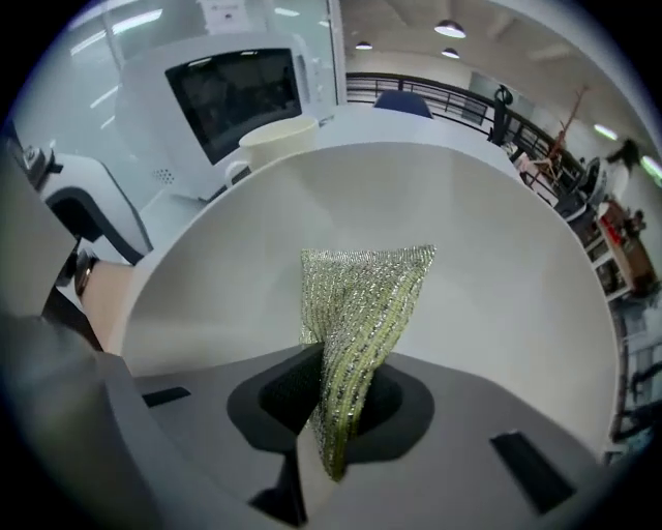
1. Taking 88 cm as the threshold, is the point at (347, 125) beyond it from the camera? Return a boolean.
False
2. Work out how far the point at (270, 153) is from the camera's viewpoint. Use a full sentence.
The distance from the camera to the point at (270, 153) comes out to 11.6 cm.
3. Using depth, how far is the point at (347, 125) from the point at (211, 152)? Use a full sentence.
The 3D distance between the point at (347, 125) and the point at (211, 152) comes to 40.1 cm.
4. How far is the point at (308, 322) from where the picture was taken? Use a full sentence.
Seen from the camera, the point at (308, 322) lies at a depth of 11.3 cm.
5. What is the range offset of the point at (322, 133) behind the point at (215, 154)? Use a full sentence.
Behind the point at (215, 154), at a greater camera distance, sits the point at (322, 133), by 18.2 cm.
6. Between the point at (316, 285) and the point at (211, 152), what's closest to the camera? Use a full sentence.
Measured from the camera, the closer of the point at (316, 285) and the point at (211, 152) is the point at (316, 285).
